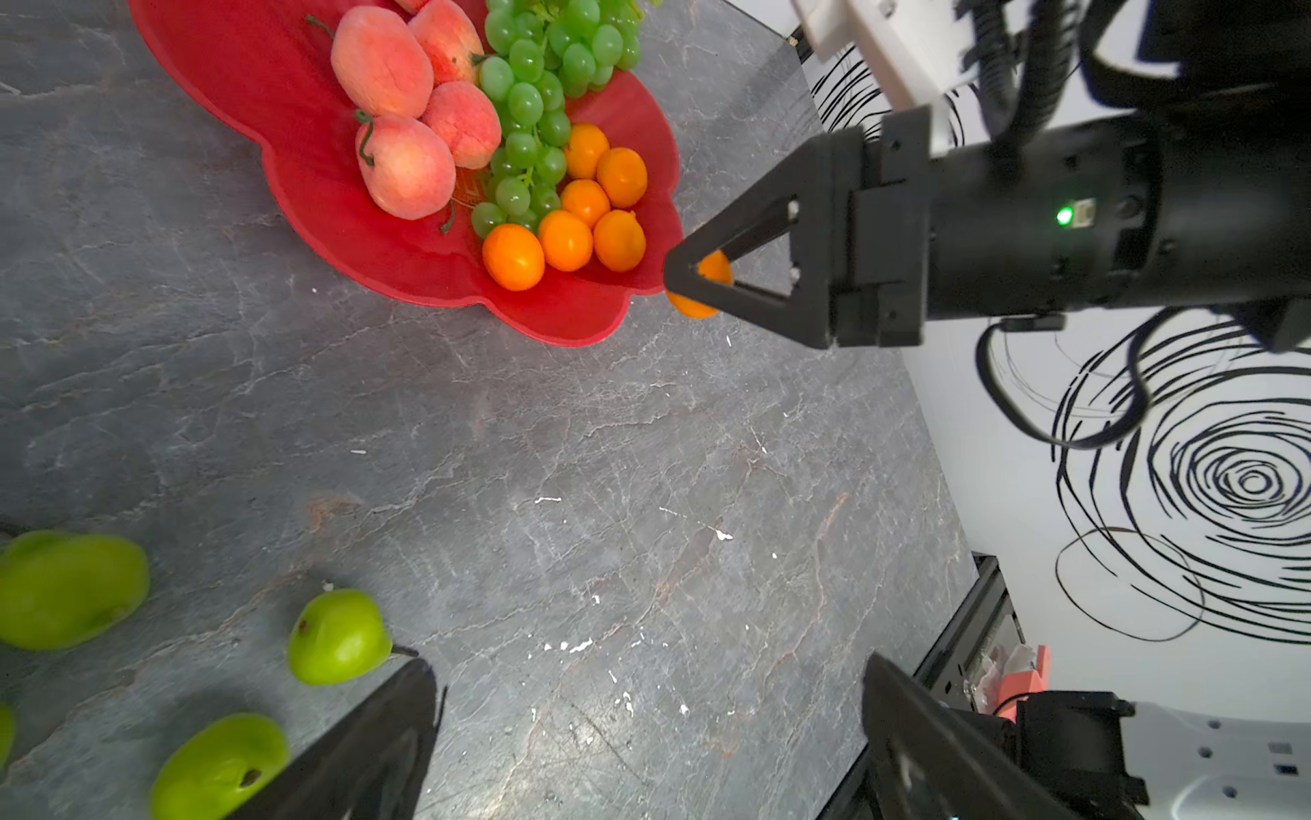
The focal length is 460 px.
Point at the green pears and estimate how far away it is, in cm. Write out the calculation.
Position in the image: (339, 637)
Opposite edges: (318, 596), (351, 678)
Span in pixels = √((351 - 318)² + (678 - 596)²) = 88 px
Real span ≈ 3.0 cm
Distance from the camera = focal length · real span / span in pixels = 460 · 3.0 / 88 = 15.7 cm
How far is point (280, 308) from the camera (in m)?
0.20
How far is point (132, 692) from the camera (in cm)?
14.8
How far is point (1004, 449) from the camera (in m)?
0.58
